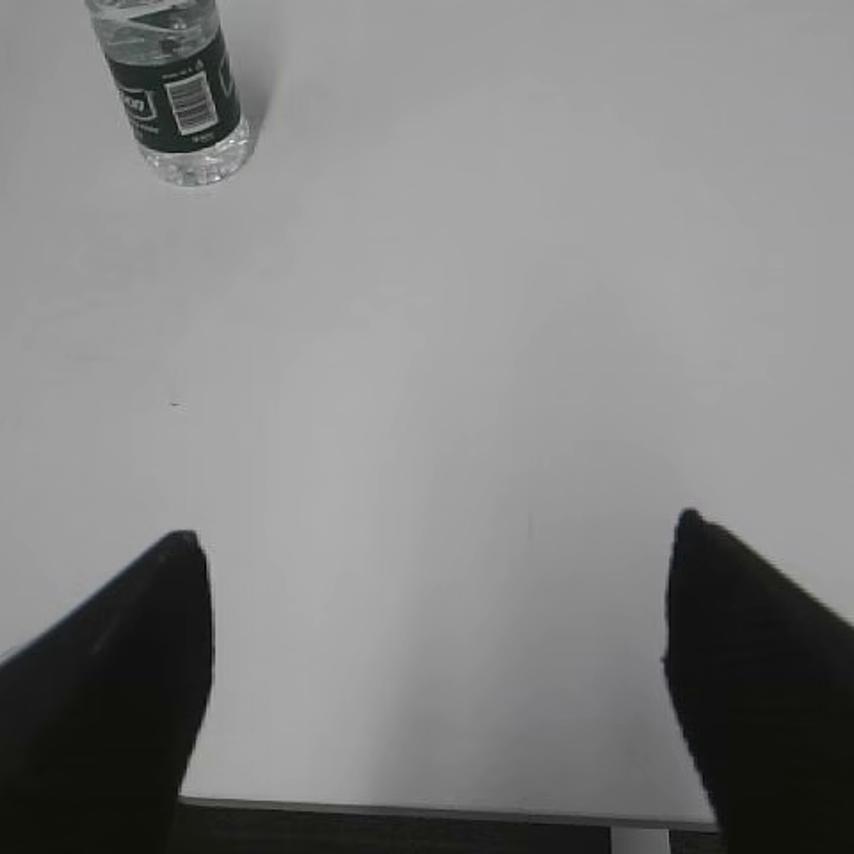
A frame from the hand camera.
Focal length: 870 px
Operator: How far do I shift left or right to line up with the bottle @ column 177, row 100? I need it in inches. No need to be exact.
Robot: 5 inches left
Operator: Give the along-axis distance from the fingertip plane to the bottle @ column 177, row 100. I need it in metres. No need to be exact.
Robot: 0.36 metres
